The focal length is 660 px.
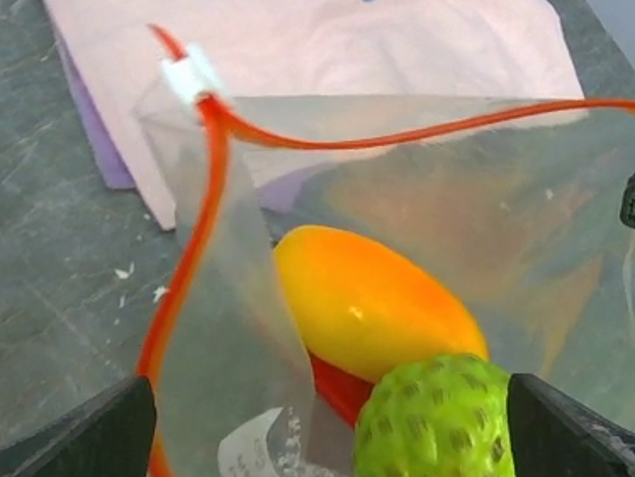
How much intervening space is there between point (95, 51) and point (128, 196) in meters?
0.10

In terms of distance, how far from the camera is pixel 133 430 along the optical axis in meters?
0.13

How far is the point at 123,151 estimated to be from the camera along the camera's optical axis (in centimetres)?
42.8

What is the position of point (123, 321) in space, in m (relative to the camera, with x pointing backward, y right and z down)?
(-0.382, -0.112, 0.048)

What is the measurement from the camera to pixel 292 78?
489 millimetres

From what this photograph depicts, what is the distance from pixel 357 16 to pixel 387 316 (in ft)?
0.95

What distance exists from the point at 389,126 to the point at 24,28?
25.4 cm

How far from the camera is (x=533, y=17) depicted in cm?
58.8

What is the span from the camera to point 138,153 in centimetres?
43.0

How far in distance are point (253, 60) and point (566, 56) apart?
281 mm

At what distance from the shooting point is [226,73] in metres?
0.47

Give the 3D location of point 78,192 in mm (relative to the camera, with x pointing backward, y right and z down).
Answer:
(-412, -145, -27)

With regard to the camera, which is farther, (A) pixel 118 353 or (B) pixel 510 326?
(B) pixel 510 326

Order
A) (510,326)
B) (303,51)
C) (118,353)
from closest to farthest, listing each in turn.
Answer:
(118,353)
(510,326)
(303,51)

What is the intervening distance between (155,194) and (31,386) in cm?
13.7

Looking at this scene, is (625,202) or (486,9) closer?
(625,202)

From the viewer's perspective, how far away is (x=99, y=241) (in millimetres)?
401

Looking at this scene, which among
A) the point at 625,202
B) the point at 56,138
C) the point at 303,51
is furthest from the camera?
the point at 303,51

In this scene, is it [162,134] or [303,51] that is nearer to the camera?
[162,134]

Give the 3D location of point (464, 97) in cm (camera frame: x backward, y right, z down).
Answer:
(-52.3, 11.4, -10.8)

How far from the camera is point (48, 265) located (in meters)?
0.39

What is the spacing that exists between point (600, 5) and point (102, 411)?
2.298 feet

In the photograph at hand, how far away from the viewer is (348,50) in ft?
1.68
